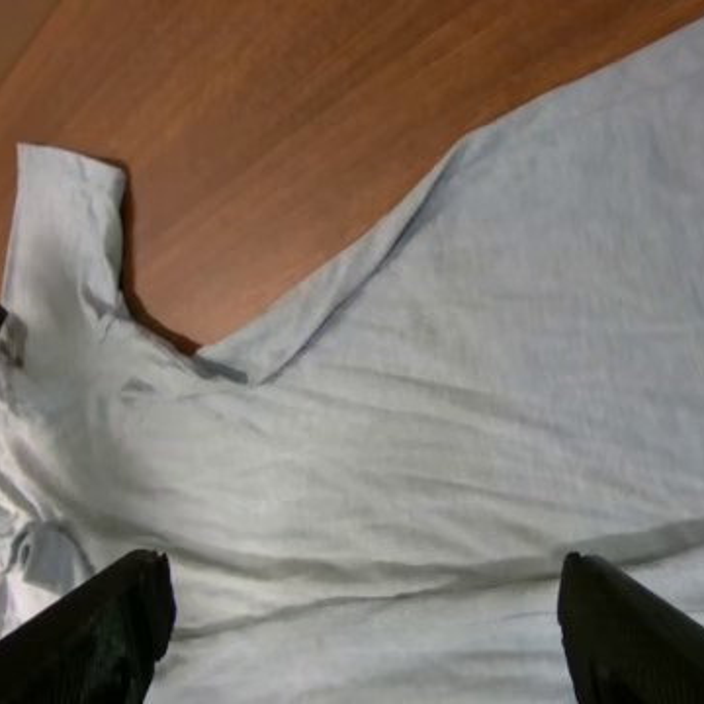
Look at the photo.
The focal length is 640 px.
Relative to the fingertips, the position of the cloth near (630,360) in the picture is higher.
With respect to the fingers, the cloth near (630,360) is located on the right.
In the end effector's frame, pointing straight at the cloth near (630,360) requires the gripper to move down.
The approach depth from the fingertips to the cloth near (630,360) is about 15.2 cm.
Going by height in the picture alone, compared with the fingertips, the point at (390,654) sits lower.
